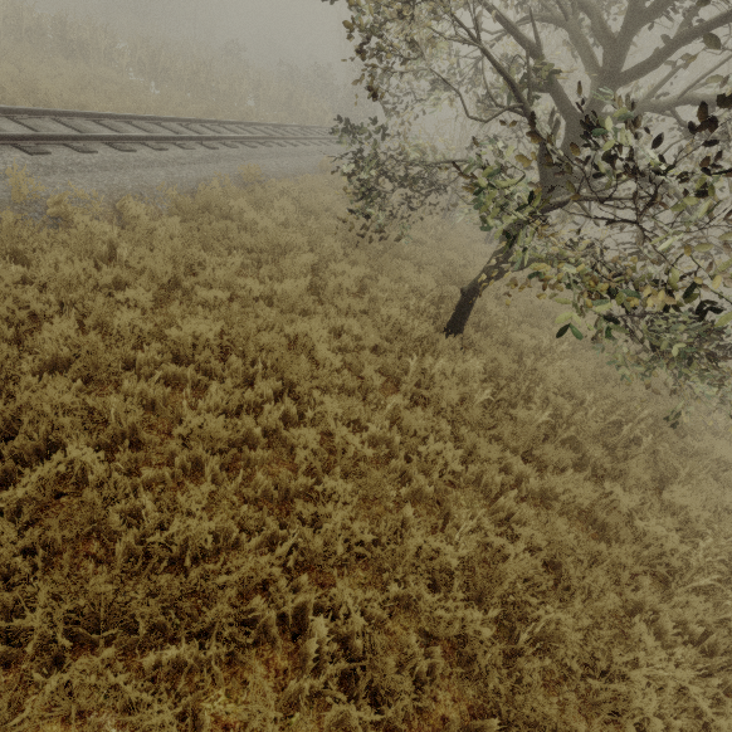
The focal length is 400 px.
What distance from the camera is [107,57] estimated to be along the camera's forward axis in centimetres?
1847

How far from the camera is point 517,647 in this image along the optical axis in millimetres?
3684

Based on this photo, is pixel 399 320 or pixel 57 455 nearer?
pixel 57 455

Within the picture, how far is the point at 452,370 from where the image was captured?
23.8 ft

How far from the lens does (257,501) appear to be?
4264mm

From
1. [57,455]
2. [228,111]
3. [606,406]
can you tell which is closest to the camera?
[57,455]

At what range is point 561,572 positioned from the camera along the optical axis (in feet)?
15.5

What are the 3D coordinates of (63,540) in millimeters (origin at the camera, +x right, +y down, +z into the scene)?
(-2584, 1486, 3501)

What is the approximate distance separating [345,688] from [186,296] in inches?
231

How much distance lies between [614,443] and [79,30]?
86.5 ft

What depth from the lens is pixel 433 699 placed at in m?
3.44

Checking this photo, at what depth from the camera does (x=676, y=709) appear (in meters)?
3.77

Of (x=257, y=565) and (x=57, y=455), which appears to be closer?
(x=257, y=565)

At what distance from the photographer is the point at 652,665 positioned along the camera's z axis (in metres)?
3.97

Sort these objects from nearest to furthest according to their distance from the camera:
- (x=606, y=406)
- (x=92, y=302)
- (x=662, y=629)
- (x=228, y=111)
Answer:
1. (x=662, y=629)
2. (x=92, y=302)
3. (x=606, y=406)
4. (x=228, y=111)

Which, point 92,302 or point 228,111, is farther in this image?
point 228,111

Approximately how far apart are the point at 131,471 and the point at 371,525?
2526 millimetres

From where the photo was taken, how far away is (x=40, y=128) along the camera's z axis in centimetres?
874

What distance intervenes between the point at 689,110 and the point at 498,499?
28.0 m

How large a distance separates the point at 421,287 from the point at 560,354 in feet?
11.1

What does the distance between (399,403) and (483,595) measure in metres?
2.57

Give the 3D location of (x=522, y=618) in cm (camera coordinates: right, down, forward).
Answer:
(159, 255, 411)

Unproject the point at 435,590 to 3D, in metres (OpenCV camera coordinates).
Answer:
(0.72, 2.29, 4.16)
